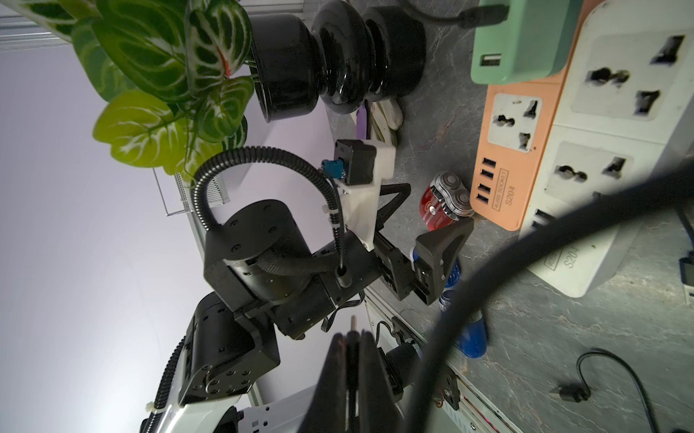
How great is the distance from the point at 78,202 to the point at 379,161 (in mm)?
708

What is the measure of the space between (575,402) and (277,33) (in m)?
0.409

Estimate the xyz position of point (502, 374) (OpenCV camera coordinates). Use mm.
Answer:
(185, 185, 292)

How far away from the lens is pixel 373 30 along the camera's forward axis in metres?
0.255

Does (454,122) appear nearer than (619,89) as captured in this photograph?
No

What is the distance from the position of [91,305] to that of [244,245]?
0.671 meters

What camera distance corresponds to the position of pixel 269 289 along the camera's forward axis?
181 mm

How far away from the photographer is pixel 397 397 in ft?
1.436

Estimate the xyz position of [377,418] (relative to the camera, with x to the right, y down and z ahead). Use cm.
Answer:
(0.7, 4.9, 6.1)

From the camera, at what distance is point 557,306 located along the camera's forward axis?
0.208 meters

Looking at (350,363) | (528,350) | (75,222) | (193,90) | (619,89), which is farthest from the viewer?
(75,222)

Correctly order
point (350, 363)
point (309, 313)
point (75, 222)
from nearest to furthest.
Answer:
1. point (350, 363)
2. point (309, 313)
3. point (75, 222)

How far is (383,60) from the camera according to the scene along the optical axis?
25.7cm

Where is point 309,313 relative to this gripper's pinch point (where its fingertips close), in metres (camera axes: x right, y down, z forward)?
(-0.033, 0.030, 0.108)

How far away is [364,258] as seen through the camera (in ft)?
0.743

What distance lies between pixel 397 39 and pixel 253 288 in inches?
10.27

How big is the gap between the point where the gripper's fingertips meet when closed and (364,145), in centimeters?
13.3

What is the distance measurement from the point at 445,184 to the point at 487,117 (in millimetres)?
79

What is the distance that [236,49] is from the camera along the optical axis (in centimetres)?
15.5

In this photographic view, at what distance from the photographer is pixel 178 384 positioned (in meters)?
0.218

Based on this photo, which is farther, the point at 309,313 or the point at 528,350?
the point at 528,350

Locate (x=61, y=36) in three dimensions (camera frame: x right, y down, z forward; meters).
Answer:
(-0.170, -0.096, 0.144)

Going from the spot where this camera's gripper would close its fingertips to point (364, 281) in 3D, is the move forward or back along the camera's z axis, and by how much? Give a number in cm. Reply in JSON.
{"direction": "forward", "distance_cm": 12.7}

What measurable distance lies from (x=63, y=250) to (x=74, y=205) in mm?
96

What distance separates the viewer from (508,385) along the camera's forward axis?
288 millimetres

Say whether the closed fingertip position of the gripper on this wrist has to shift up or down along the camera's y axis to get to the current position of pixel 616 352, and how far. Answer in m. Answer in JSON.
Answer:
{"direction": "down", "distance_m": 0.046}

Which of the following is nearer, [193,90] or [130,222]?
[193,90]
